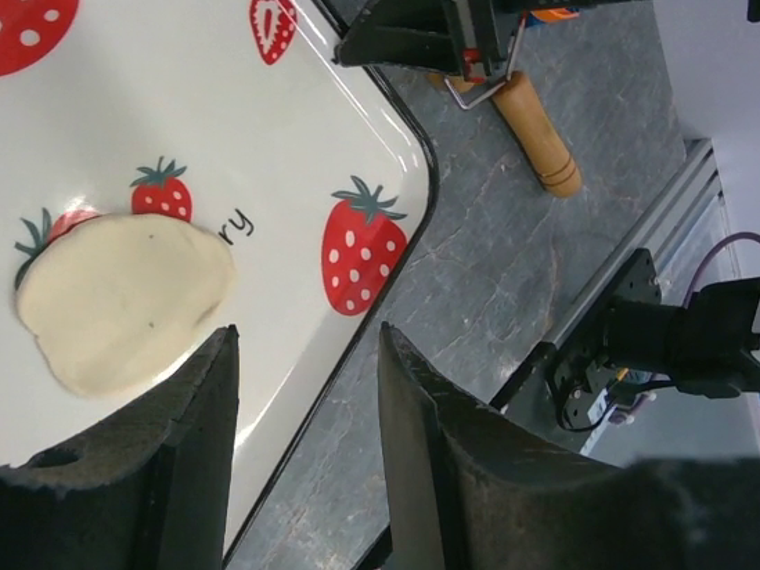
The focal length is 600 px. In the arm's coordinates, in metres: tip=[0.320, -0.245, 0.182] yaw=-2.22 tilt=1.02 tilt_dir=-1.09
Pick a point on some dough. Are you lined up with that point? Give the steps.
Dough: at (125, 287)
Spot straight below the gripper: (110, 302)
Gap right in the picture ≈ 0.007 m
Gap up in the picture ≈ 0.008 m
Picture right, in the arm's axes = (cos(yaw), sin(yaw)) = (cos(-2.22), sin(-2.22)) = (-0.605, -0.797)
Picture up, in the arm's axes = (-sin(yaw), cos(yaw)) = (0.797, -0.605)
Move = gap right * picture right + gap up * picture up = 0.007 * (-0.605, -0.797) + 0.008 * (0.797, -0.605) = (0.002, -0.010) m
Goal = tip + move = (0.320, -0.245) + (0.002, -0.010) = (0.322, -0.255) m
Distance to move = sqrt(0.002^2 + (-0.010)^2) = 0.010 m
Lined up (within 0.02 m)? 0.010 < 0.02, so yes
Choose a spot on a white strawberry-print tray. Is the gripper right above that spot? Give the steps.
White strawberry-print tray: at (118, 86)
Spot straight below the gripper: (110, 302)
Gap right in the picture ≈ 0.003 m
Gap up in the picture ≈ 0.104 m
Picture right, in the arm's axes = (cos(yaw), sin(yaw)) = (cos(-2.22), sin(-2.22)) = (-0.605, -0.797)
Picture up, in the arm's axes = (-sin(yaw), cos(yaw)) = (0.797, -0.605)
Move = gap right * picture right + gap up * picture up = 0.003 * (-0.605, -0.797) + 0.104 * (0.797, -0.605) = (0.081, -0.065) m
Goal = tip + move = (0.320, -0.245) + (0.081, -0.065) = (0.401, -0.310) m
Distance to move = sqrt(0.081^2 + (-0.065)^2) = 0.104 m
Lined up (within 0.02 m)? 0.104 >= 0.02, so no
